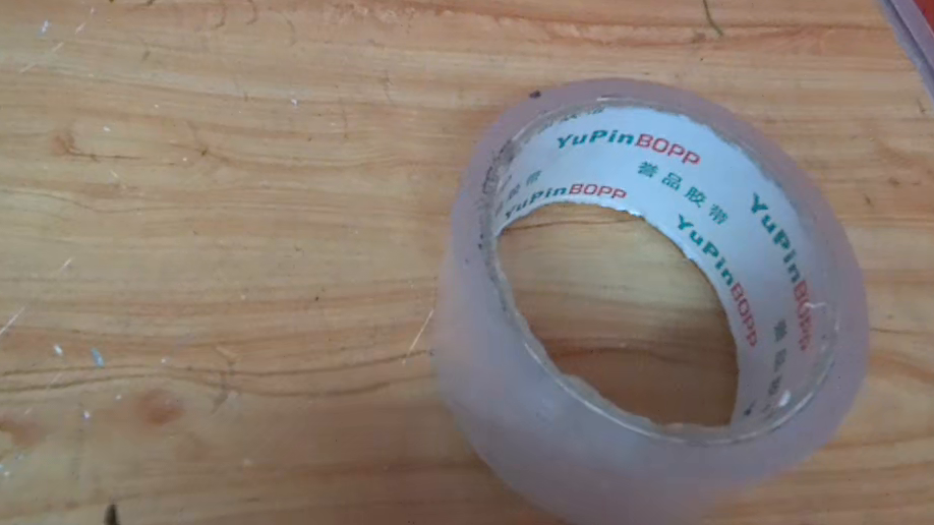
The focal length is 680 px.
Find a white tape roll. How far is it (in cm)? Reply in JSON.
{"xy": [630, 147], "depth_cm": 18.8}
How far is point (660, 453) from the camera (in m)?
0.130
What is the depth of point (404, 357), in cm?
18.0
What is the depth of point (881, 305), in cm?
20.9
